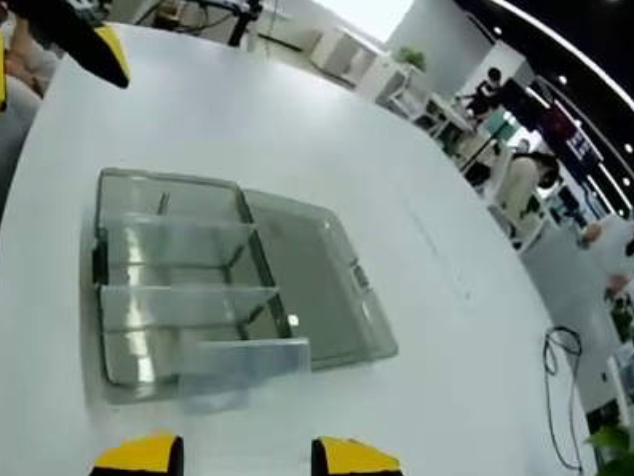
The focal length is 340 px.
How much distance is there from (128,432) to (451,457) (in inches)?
12.25

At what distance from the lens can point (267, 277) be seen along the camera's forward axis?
0.791 feet

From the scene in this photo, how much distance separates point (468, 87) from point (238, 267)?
613.2 cm

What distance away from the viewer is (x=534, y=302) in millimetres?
808

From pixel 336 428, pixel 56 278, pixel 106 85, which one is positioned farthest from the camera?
pixel 106 85

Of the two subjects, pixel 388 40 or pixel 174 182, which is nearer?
pixel 174 182

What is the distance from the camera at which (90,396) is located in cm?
15.0

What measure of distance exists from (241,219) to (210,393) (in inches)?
6.07

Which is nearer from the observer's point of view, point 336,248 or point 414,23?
point 336,248

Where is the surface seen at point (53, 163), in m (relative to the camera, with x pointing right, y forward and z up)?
(-0.240, 0.242, 0.082)

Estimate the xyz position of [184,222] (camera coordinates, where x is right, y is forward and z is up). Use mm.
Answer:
(-89, 216, 12)

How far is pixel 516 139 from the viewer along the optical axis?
3307 millimetres

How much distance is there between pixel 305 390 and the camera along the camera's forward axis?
242 millimetres

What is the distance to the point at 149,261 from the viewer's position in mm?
237

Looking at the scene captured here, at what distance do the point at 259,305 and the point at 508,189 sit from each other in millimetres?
2112

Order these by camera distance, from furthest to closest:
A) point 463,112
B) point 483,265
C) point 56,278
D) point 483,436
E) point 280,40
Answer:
1. point 280,40
2. point 463,112
3. point 483,265
4. point 483,436
5. point 56,278

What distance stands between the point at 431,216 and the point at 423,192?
9.2 centimetres

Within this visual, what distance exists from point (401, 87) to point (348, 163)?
11.495ft

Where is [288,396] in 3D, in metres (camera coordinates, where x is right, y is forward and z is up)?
(-0.018, 0.230, -0.117)

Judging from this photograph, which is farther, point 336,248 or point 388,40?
point 388,40

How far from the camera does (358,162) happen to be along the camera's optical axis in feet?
1.998

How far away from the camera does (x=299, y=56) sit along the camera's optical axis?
4.496 meters

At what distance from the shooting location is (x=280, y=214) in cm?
32.2
